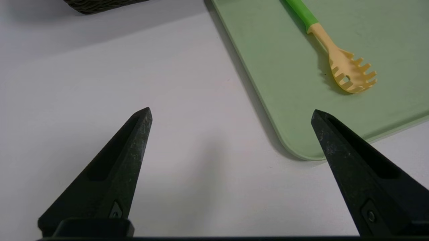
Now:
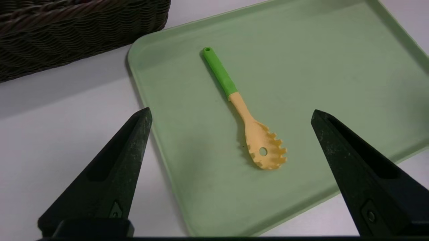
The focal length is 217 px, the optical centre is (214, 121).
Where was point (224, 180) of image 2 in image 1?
[309, 103]
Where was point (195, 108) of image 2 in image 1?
[274, 39]
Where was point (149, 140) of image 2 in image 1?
[232, 66]
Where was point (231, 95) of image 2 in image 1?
[312, 25]
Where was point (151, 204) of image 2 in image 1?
[239, 121]
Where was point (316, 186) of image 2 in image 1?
[403, 113]
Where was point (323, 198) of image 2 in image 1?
[414, 121]
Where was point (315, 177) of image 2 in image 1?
[401, 105]
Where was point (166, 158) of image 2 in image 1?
[251, 81]
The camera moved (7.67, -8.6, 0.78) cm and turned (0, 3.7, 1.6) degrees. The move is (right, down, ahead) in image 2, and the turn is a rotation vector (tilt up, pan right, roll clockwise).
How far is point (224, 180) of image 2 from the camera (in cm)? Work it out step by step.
In image 1: (309, 103)
Lens distortion: small
With the camera's turn undone = (309, 103) rotated by (0, -3.7, -1.6) degrees = (292, 101)
Shift in y = 101 - 180 = -79 px
Pixels from centre = 101 - 121 = -20 px
Depth = (focal length * move down - pixels from centre * move ahead) / shift = (217 * (-8.6) - (-20) * 0.78) / (-79) = (-1866.2 - (-15.6)) / (-79) = -1850.6 / (-79) = 23.4 cm
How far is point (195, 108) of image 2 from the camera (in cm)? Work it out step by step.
In image 1: (274, 39)
Lens distortion: small
With the camera's turn undone = (274, 39) rotated by (0, -3.7, -1.6) degrees = (257, 39)
Shift in y = 39 - 108 = -69 px
Pixels from centre = 39 - 121 = -82 px
Depth = (focal length * move down - pixels from centre * move ahead) / shift = (217 * (-8.6) - (-82) * 0.78) / (-69) = (-1866.2 - (-63.96)) / (-69) = -1802.24 / (-69) = 26.1 cm
